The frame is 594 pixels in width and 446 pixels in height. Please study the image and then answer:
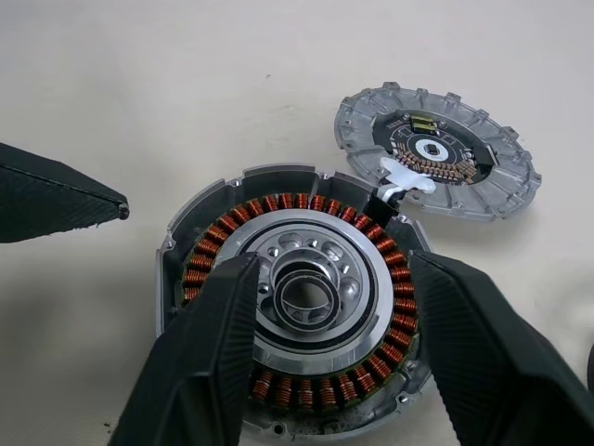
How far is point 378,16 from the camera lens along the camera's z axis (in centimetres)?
29.8

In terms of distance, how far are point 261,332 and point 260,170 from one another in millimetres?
61

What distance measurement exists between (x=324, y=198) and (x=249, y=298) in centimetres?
6.7

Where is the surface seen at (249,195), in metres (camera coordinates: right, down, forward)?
(-0.017, -0.011, 0.144)

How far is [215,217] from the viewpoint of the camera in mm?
137

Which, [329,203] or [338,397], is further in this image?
[329,203]

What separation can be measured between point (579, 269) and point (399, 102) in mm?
115

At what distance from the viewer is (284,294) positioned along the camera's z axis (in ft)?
0.388

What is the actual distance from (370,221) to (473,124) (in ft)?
0.299

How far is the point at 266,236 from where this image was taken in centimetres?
12.8

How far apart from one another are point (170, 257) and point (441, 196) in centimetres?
10.4

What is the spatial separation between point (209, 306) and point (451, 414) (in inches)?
2.26

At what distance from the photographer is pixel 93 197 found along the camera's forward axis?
0.095 metres

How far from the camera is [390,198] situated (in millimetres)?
138

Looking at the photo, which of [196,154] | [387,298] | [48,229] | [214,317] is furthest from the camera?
[196,154]

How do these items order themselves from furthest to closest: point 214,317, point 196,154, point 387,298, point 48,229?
point 196,154
point 387,298
point 48,229
point 214,317

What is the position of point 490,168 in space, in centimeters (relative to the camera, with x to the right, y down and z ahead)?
(9.1, -2.6, 16.7)

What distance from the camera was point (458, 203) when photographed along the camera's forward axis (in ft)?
0.466

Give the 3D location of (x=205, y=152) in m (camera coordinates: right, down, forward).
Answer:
(-0.043, -0.036, 0.183)

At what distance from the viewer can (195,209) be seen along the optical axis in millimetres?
127

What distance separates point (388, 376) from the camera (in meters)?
0.108

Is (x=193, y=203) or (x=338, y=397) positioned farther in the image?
(x=193, y=203)
